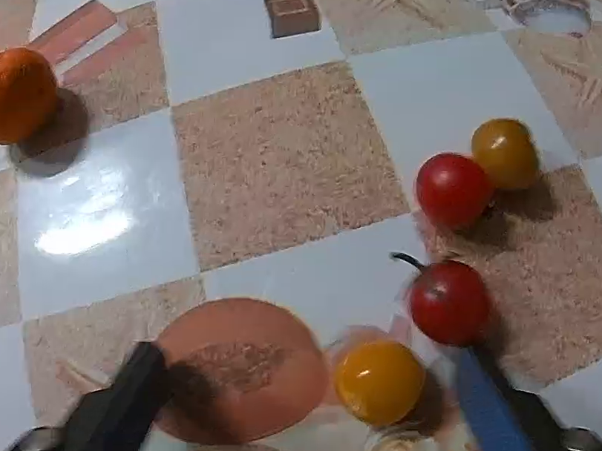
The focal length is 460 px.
- Sorting the yellow cherry tomato located at <381, 376> and the orange located at <10, 95> by pixel x in ascending order, which comes first, the yellow cherry tomato located at <381, 376> or the orange located at <10, 95>?
- the orange
- If the orange located at <10, 95> slid into the yellow cherry tomato located at <381, 376>, which way would the yellow cherry tomato located at <381, 376> get knocked from the camera's view, right or left?
- right
